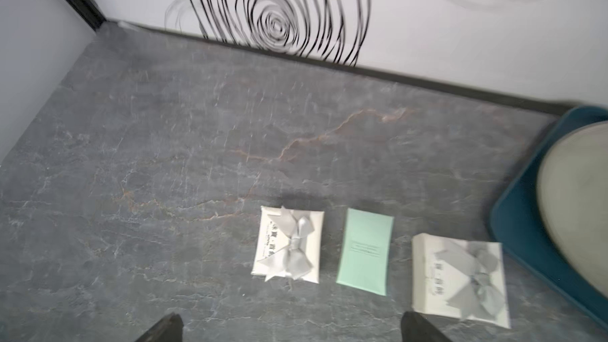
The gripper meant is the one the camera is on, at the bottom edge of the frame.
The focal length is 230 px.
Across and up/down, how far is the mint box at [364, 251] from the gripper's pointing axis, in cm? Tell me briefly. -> It's 7.6cm to the right and 7.3cm down.
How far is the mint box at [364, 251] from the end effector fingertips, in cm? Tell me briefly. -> The mint box at [364, 251] is 17.0cm away.
